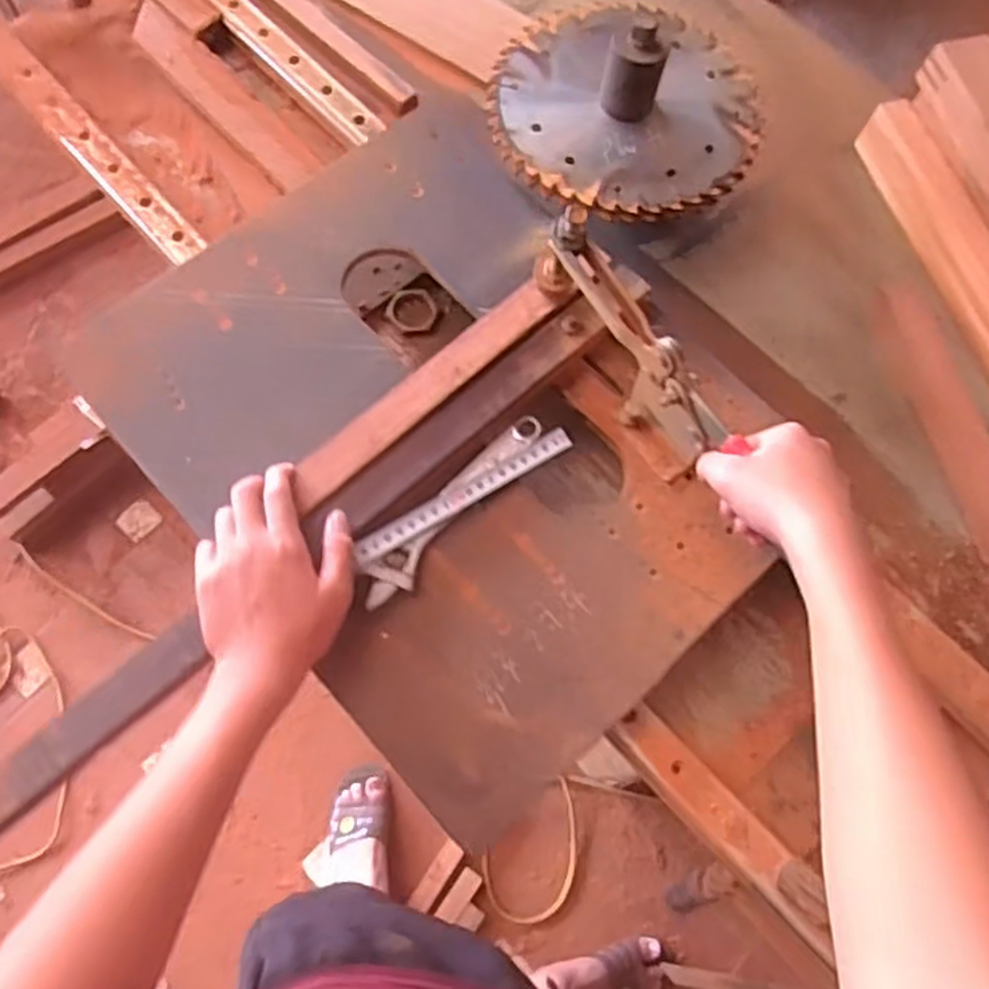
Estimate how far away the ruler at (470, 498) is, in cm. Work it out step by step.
Edges: (355, 557), (568, 435)
True size ≈ 18.1 cm
Apparent size = √((568 - 355)² + (557 - 435)²) = 245 px
Focal length ≈ 810 px
Distance from the camera = focal length × true size / apparent size = 810 × 18.1 / 245 = 59.8 cm
